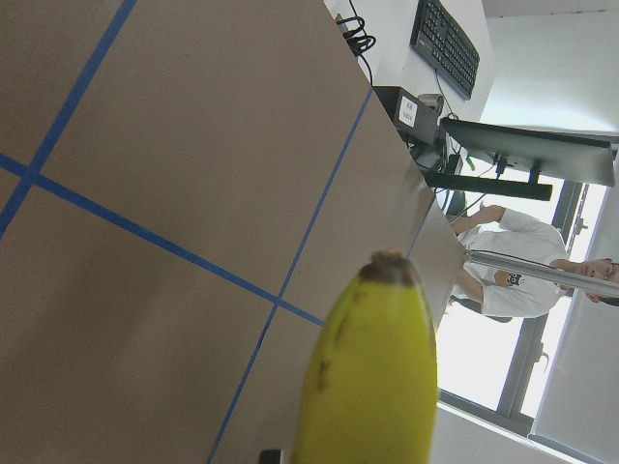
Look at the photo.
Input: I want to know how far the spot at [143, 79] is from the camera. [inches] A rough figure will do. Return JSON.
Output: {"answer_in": 17}
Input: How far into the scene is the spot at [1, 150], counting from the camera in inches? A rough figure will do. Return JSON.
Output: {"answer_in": 14}
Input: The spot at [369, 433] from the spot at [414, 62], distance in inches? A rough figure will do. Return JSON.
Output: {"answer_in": 44}
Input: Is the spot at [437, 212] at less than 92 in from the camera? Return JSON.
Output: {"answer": true}
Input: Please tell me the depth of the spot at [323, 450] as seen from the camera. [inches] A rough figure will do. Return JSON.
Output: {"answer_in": 5}
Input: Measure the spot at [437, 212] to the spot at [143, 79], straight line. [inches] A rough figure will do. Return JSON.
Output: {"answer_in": 34}
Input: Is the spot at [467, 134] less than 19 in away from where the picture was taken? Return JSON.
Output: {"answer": false}
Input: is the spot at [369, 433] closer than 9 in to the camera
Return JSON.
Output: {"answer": true}
